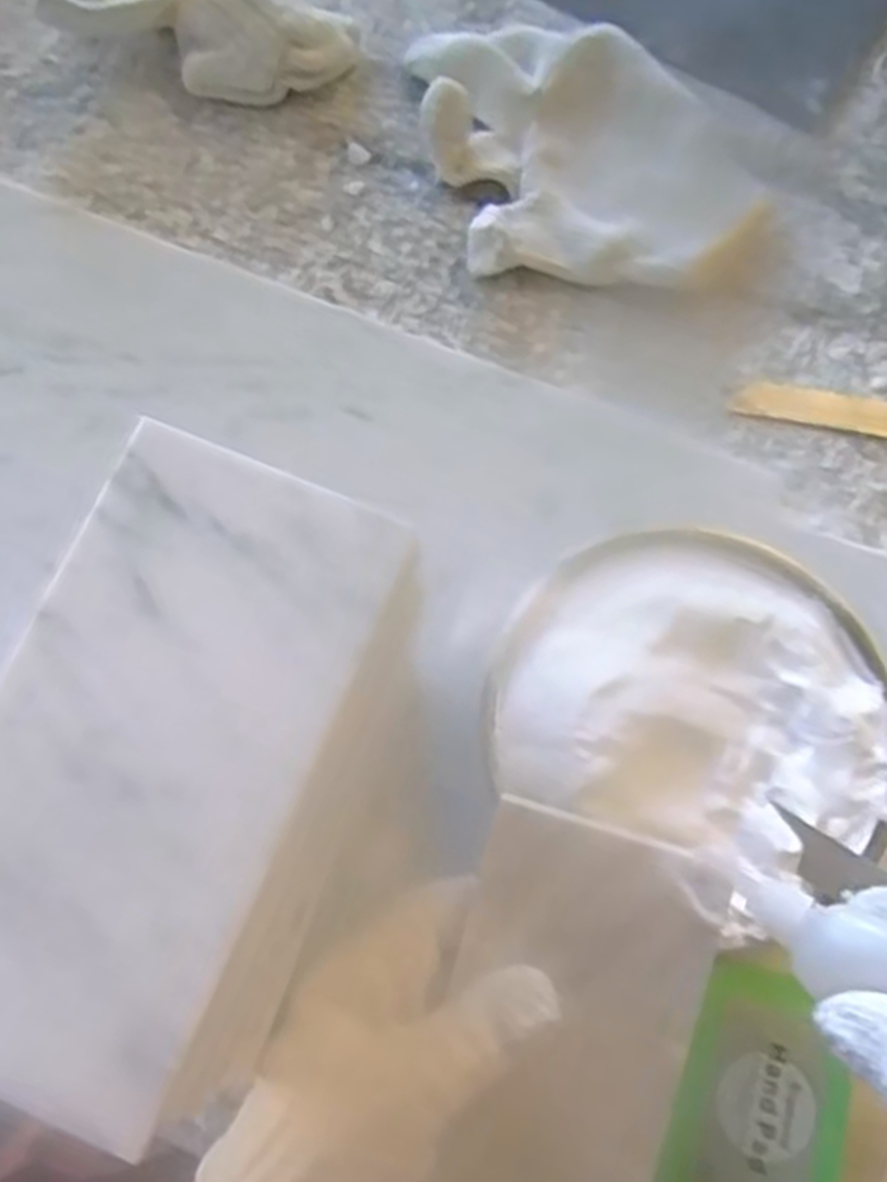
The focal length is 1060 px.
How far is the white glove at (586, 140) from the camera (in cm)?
48.2
